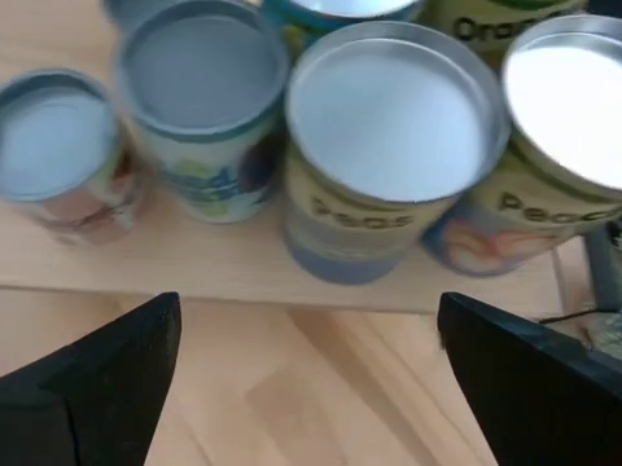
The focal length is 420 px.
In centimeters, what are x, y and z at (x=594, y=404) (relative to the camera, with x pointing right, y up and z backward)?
(4.2, -2.6, -6.6)

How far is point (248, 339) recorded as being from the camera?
34.2 cm

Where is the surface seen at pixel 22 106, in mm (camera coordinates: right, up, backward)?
(-128, 56, -176)

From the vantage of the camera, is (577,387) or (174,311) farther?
(174,311)

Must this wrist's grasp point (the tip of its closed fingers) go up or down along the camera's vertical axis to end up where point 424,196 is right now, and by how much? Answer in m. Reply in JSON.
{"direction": "up", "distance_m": 0.030}

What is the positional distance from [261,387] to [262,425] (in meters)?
0.028

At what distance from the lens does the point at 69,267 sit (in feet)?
0.670

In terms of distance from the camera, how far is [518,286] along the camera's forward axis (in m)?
0.222

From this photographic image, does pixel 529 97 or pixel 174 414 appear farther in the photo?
pixel 174 414

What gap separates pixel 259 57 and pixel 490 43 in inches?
3.72

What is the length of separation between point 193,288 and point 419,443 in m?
0.231

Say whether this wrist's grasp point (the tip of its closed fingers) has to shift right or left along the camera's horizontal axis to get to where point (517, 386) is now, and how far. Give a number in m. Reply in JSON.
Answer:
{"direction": "right", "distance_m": 0.037}

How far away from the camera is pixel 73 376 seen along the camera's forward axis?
0.196ft

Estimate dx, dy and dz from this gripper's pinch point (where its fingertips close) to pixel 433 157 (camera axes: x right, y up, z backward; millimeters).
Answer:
(37, 43, -27)

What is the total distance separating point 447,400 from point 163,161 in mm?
292

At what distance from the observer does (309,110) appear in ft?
0.451

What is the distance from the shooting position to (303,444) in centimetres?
31.9

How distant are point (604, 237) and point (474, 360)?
5.68 inches

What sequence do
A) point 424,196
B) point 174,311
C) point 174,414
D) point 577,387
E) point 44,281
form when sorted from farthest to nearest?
point 174,414 → point 44,281 → point 424,196 → point 174,311 → point 577,387

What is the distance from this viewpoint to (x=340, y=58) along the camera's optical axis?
0.146 meters

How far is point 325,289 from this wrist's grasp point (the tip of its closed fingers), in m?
0.105

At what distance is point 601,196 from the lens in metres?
0.137

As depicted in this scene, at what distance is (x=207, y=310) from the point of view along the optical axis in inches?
13.67

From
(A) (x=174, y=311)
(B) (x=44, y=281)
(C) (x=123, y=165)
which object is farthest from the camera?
(B) (x=44, y=281)

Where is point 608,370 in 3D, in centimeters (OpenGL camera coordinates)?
(4.6, -2.2, -6.9)

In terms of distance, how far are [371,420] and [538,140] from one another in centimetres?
26.2

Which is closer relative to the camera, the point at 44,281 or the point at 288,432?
the point at 44,281
